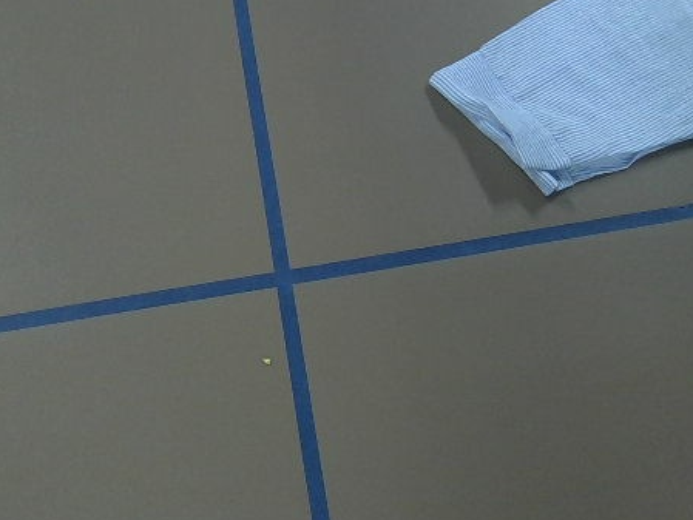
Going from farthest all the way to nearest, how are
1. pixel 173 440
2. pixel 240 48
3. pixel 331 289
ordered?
pixel 240 48, pixel 331 289, pixel 173 440

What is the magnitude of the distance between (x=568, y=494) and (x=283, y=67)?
12.88 inches

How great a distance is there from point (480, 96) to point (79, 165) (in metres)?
0.271

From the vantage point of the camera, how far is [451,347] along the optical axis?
442 mm

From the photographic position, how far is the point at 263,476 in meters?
0.417

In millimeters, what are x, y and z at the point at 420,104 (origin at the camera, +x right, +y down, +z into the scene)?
(51, -107, 488)

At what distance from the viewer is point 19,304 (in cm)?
43.9

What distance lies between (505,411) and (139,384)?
0.716ft

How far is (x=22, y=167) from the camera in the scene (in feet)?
1.525

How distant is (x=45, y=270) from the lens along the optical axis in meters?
0.446

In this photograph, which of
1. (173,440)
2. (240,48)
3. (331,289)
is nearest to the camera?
(173,440)

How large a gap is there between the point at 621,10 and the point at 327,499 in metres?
0.392

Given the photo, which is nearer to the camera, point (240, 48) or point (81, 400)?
point (81, 400)

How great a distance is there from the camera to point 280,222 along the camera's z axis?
0.460m

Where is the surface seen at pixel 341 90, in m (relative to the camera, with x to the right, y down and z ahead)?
(-0.003, -0.116, 0.488)

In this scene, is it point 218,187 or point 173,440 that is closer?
point 173,440

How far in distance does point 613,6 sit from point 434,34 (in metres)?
0.133

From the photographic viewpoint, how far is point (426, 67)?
496mm

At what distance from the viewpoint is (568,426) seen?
43.1 centimetres

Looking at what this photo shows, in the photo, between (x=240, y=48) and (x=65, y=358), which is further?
(x=240, y=48)

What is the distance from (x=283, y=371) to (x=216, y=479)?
0.072m

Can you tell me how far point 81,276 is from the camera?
17.54 inches

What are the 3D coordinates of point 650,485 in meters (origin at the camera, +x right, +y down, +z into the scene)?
(0.177, 0.131, 0.423)
